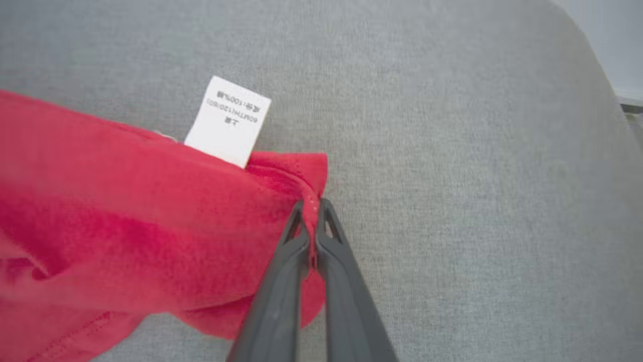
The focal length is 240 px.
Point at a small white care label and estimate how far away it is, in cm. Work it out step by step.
Pixel: (228, 122)
Edge pixels: (214, 156), (242, 87)
Span in the image = √((242 - 214)² + (156 - 87)²) = 74 px
True span ≈ 3.5 cm
Distance = focal length × true span / span in the image = 240 × 3.5 / 74 = 11.4 cm
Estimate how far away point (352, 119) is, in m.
0.170
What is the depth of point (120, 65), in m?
0.168
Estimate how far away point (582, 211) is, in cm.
17.1
